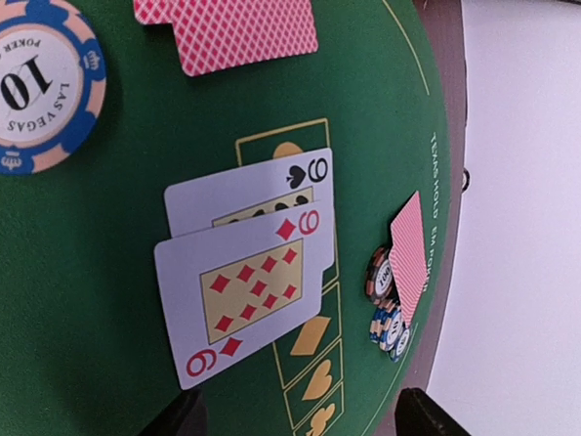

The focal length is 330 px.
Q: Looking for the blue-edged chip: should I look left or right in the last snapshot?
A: left
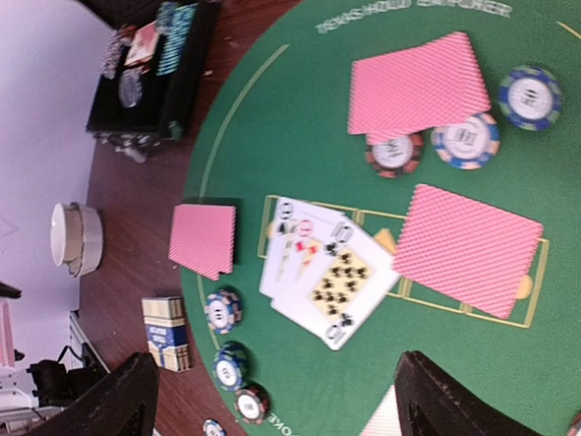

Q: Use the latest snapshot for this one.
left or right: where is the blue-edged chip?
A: right
